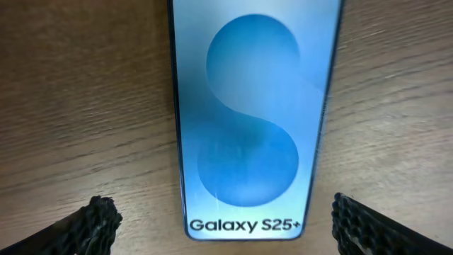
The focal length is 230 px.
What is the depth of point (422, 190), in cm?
14.5
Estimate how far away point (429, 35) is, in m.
0.110
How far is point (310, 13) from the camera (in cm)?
9.6
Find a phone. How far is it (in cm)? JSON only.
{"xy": [253, 45], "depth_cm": 10.0}
